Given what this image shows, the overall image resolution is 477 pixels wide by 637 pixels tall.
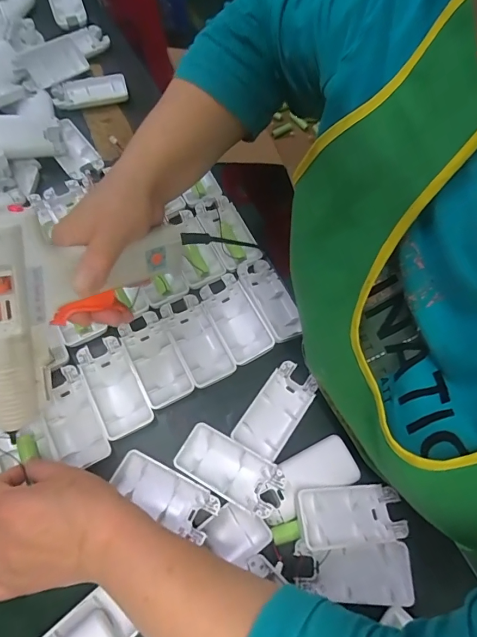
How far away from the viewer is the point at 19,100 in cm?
50.3

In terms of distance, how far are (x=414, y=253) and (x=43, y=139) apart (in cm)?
44.0

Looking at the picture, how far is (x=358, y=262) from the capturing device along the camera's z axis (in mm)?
269

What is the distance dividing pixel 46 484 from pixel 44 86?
0.504m

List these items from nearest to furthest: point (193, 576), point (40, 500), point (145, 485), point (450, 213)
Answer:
1. point (450, 213)
2. point (193, 576)
3. point (40, 500)
4. point (145, 485)

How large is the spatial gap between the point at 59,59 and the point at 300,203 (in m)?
0.458

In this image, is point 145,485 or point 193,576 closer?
point 193,576

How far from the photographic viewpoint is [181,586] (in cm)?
24.4

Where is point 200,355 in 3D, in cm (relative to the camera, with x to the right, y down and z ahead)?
(-3.9, 3.8, 41.4)

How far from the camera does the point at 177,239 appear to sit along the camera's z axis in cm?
35.1

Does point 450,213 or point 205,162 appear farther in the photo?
point 205,162

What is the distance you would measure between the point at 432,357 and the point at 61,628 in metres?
0.337

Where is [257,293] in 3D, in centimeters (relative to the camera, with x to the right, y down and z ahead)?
(2.1, -2.7, 44.1)

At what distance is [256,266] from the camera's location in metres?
0.446

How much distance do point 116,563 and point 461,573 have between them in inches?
10.90

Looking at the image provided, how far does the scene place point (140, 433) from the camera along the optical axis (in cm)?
37.8

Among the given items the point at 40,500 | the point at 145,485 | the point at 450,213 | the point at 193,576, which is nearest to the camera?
the point at 450,213

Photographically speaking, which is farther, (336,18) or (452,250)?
(336,18)

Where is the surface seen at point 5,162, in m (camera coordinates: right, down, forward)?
(-0.258, -0.173, 0.446)

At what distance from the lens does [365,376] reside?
0.256 m

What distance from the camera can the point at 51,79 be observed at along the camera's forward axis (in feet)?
1.768

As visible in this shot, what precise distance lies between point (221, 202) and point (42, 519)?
357 millimetres

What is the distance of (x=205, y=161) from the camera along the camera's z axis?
0.368m
